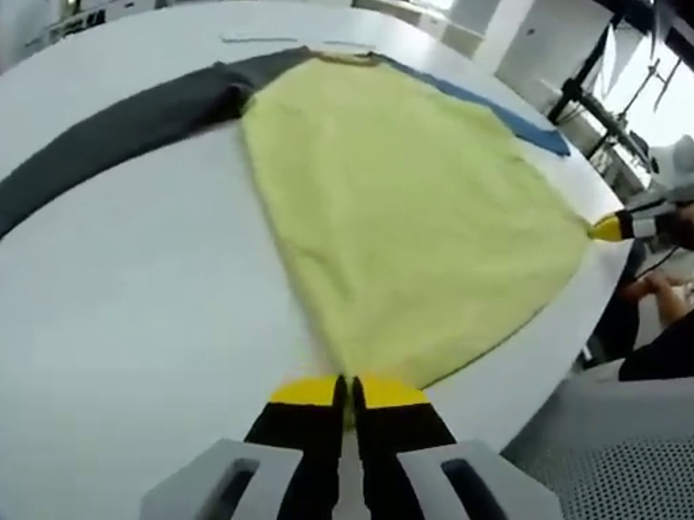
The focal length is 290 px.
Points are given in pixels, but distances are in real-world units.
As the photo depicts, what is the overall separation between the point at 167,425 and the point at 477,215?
247 millimetres

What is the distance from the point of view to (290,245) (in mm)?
157

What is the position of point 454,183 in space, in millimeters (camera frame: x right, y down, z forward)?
(93, -66, 230)

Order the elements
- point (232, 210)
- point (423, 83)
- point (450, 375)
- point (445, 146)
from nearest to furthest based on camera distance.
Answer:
point (450, 375) → point (232, 210) → point (445, 146) → point (423, 83)

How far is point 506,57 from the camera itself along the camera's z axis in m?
3.387

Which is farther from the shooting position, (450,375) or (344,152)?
(344,152)

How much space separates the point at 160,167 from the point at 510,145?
1.286ft

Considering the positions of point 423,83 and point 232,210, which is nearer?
point 232,210

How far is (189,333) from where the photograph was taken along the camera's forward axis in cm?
11.8

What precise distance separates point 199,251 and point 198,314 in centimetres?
3.7

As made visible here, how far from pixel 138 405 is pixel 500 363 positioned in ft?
0.646

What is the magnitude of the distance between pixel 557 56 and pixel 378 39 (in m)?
4.646

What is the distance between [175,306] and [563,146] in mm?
656

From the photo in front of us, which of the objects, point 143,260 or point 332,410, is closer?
point 332,410

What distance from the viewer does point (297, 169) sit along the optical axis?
0.190 m

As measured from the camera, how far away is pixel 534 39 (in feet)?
9.219

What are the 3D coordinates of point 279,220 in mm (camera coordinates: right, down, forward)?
(-39, -23, 165)

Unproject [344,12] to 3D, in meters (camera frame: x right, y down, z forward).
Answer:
(-0.007, -0.792, 0.670)

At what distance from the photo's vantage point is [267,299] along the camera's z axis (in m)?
0.138

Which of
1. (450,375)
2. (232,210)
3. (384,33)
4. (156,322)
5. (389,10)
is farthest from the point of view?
(389,10)

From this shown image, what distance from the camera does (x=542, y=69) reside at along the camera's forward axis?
297.7 centimetres

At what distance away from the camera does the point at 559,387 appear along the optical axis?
0.497 ft

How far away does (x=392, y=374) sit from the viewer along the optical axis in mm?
132
